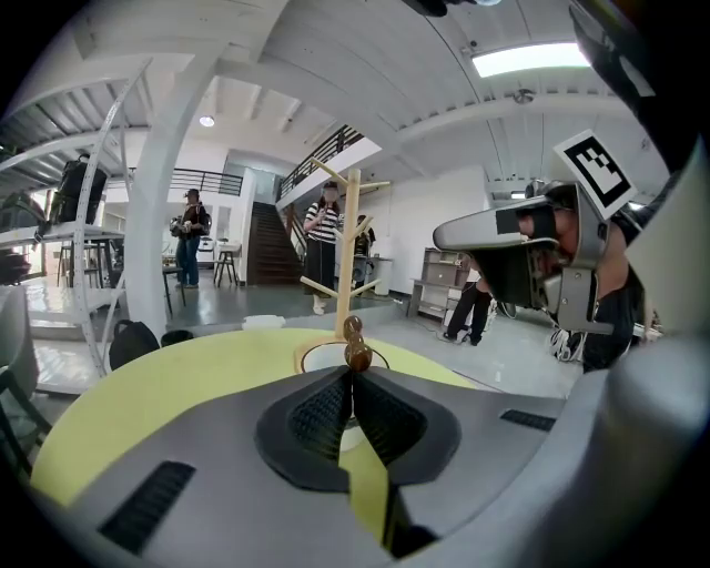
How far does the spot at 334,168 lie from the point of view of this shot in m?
2.94
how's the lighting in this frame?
The room is brightly lit, with dark vignetting at the corners from the fisheye lens.
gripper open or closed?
Closed on a glossy brown object
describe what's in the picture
A fisheye view over a yellow-green round table with a wooden peg stand on it, in a white industrial-style room with several people and a staircase behind.
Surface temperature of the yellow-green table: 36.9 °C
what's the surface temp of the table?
36.9 °C
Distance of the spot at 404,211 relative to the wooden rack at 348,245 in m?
3.52
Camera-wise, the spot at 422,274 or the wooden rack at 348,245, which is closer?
wooden rack at 348,245
